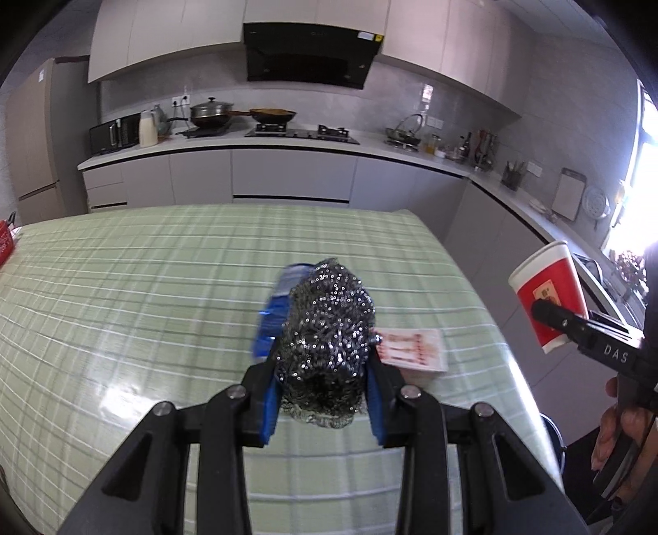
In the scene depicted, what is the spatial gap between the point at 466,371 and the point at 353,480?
0.553 ft

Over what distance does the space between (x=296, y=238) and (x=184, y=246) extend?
0.176 metres

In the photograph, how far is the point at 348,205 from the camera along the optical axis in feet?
5.313

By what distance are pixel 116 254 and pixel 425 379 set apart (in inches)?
18.03

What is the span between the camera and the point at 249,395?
0.075 metres

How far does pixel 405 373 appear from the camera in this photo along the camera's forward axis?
0.203 meters

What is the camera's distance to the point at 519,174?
1412 millimetres

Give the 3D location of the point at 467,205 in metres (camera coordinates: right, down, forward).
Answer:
(1.059, -0.548, 1.543)

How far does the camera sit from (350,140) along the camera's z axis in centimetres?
144.3

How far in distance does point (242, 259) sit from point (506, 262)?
4.948 feet

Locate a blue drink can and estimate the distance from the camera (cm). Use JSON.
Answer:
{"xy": [274, 313], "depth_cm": 20.5}

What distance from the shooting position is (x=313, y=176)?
1.453 meters

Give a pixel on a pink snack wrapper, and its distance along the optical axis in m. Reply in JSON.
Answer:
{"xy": [411, 350], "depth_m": 0.216}

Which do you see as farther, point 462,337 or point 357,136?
point 357,136

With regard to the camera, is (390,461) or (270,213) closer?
(390,461)

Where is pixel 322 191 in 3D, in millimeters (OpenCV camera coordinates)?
(11, -573, 1534)

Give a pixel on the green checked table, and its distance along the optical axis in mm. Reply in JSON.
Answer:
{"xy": [123, 309], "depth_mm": 236}

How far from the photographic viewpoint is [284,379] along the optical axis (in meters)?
0.093

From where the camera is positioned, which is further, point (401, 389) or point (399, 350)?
point (399, 350)

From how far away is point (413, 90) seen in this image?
1486 mm
